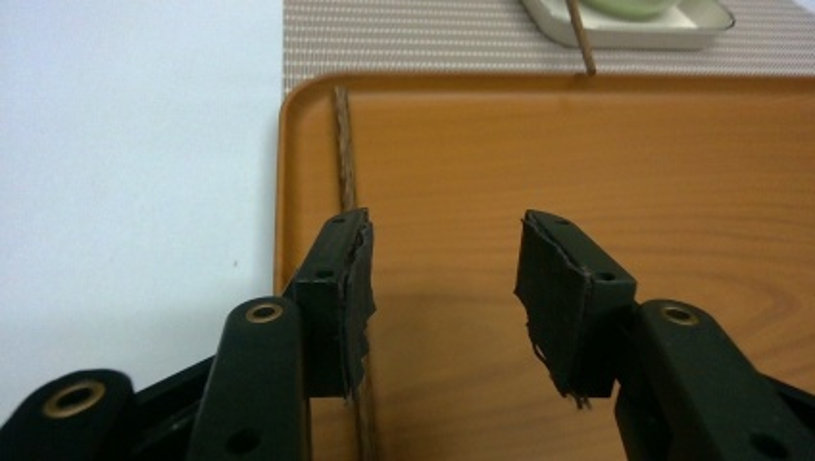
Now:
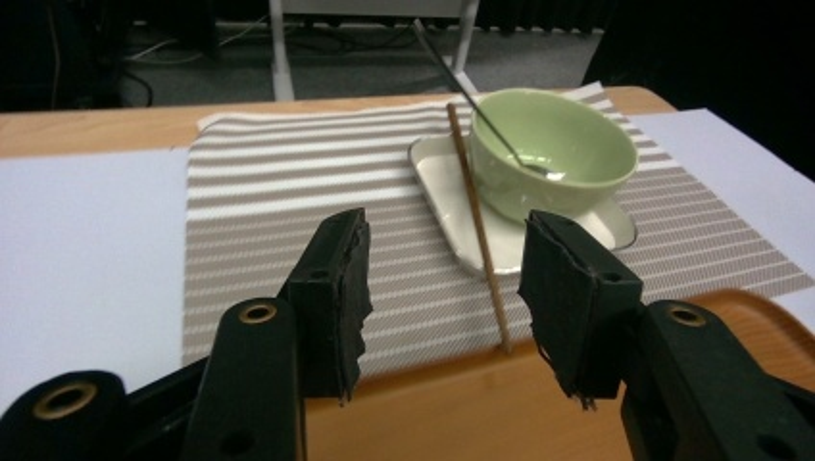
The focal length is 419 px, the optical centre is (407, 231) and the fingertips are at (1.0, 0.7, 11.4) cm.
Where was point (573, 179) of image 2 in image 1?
out of view
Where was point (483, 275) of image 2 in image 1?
[568, 34]
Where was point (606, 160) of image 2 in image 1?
out of view
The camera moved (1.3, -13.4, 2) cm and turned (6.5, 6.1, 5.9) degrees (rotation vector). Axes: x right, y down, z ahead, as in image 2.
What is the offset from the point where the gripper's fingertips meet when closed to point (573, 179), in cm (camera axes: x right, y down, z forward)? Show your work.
Same point in image 1: out of view, so can't triangulate
Depth: about 34.4 cm
Right of the camera = (x - centre x) * depth / focal length = (573 - 407) * 34.4 / 419 = 13.6 cm
Down from the camera = (y - centre y) * depth / focal length = (179 - 231) * 34.4 / 419 = -4.3 cm
From the fingertips = (right, down, depth) - fingertips = (13.6, -4.3, 34.4) - (1.0, 0.7, 11.4) = (12.6, -5.0, 23.0) cm
If I closed now, would that point be between the fingertips? no
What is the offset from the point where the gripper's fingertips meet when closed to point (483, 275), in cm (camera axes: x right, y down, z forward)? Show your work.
Same point in image 1: (568, 34)
Lens distortion: small
With the camera's turn undone = (568, 34) rotated by (-6.5, -6.1, -5.9) degrees = (496, 82)
Disparity in y = 82 - 275 = -193 px
Pixels from centre = 82 - 231 = -149 px
Depth = (focal length * move down - pixels from centre * move ahead) / disparity = (419 * (-13.4) - (-149) * 2) / (-193) = (-5614.6 - (-298)) / (-193) = -5316.6 / (-193) = 27.5 cm
Right of the camera = (x - centre x) * depth / focal length = (483 - 407) * 27.5 / 419 = 5.0 cm
Down from the camera = (y - centre y) * depth / focal length = (275 - 231) * 27.5 / 419 = 2.9 cm
From the fingertips = (right, down, depth) - fingertips = (5.0, 2.9, 27.5) - (1.0, 0.7, 11.4) = (4.0, 2.2, 16.1) cm
If I closed now, would that point be between the fingertips? no
